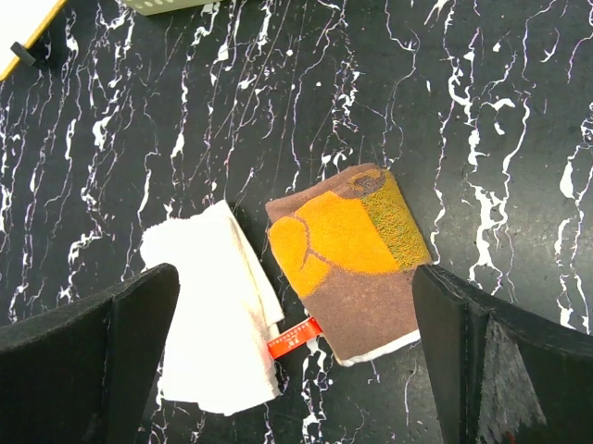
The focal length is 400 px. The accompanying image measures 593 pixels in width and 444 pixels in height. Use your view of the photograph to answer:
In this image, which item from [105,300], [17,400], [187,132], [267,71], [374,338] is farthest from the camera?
[187,132]

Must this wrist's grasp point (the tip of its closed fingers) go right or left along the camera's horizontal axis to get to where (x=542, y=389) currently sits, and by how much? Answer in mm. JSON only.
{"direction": "right", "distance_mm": 42}

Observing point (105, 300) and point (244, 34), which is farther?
point (244, 34)

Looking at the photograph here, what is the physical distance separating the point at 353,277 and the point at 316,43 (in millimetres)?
231

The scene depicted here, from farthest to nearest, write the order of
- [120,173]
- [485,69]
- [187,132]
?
[120,173] → [187,132] → [485,69]

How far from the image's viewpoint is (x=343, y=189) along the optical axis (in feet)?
1.00

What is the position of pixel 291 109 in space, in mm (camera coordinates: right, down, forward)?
(-5, -109, 391)

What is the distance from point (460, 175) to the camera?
12.57 inches

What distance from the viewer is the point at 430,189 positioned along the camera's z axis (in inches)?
12.94

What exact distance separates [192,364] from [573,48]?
1.316 ft

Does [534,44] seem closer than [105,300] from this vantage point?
No

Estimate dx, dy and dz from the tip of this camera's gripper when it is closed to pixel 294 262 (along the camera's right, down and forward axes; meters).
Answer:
(-0.001, 0.014, 0.176)

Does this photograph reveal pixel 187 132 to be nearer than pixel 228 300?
No

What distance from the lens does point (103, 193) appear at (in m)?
0.49

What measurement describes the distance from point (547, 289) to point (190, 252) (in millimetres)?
291

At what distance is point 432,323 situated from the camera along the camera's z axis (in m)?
0.12

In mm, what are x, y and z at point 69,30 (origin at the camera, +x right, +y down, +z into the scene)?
(-298, -253, 542)

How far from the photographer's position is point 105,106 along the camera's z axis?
0.50 m

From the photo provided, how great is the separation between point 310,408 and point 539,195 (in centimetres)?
26.0

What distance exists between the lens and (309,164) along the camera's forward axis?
0.38m

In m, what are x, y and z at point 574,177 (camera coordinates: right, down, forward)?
(0.206, -0.033, 0.285)

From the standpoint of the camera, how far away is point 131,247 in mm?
461

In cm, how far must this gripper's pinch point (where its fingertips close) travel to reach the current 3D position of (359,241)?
16.0

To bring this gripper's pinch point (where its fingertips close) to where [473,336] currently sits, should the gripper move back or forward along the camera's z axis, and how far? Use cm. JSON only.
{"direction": "back", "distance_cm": 5.7}

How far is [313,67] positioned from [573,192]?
0.25 metres

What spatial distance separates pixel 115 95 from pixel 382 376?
0.44 meters

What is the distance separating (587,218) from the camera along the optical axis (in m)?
0.28
